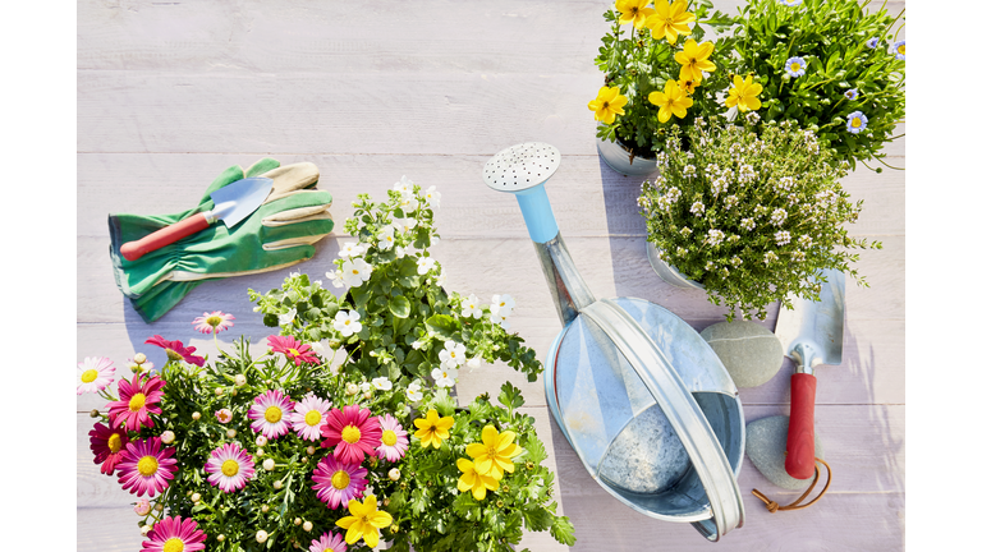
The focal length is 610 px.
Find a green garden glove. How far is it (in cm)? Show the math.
Location: (219, 243)
Edges: (116, 281), (329, 197)
Size in the image = √((329 - 116)² + (281 - 197)²) = 229 px
True size ≈ 25.5 cm
Distance = focal length × true size / size in the image = 610 × 25.5 / 229 = 67.9 cm
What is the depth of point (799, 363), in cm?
68.4
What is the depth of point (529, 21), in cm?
72.6
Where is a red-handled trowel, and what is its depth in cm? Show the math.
Location: (810, 352)
Edges: (794, 477), (822, 272)
Size in the image = √((822 - 794)² + (477 - 272)²) = 207 px
True size ≈ 23.3 cm
Distance = focal length × true size / size in the image = 610 × 23.3 / 207 = 68.7 cm
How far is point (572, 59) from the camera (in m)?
0.724
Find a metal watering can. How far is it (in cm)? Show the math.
Location: (629, 380)
Edges: (499, 153), (721, 533)
Size in the image = √((721 - 499)² + (533 - 153)²) = 440 px
True size ≈ 41.1 cm
Distance = focal length × true size / size in the image = 610 × 41.1 / 440 = 57.0 cm
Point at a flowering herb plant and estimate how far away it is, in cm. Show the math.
Location: (751, 212)
Edges: (646, 182), (879, 248)
Size in the image = √((879 - 646)² + (248 - 182)²) = 242 px
True size ≈ 21.9 cm
Distance = focal length × true size / size in the image = 610 × 21.9 / 242 = 55.2 cm
